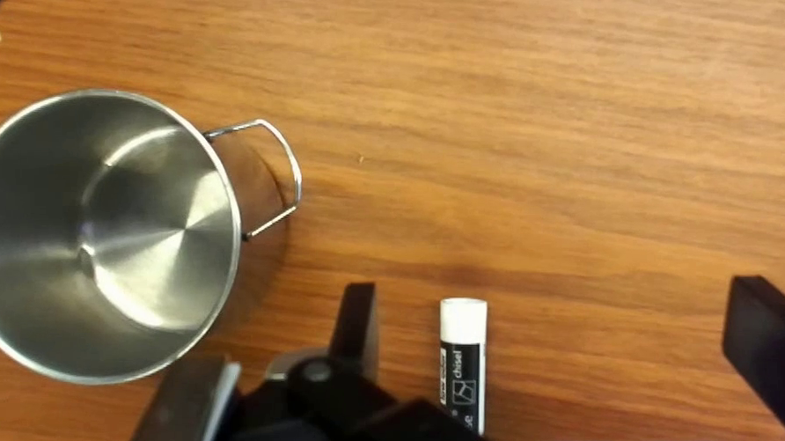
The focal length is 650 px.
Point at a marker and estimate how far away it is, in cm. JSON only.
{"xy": [460, 309], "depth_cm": 26.3}
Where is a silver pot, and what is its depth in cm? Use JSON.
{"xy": [104, 212], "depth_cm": 27.7}
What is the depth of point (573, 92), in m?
0.266
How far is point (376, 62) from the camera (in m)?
0.271
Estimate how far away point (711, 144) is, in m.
0.264
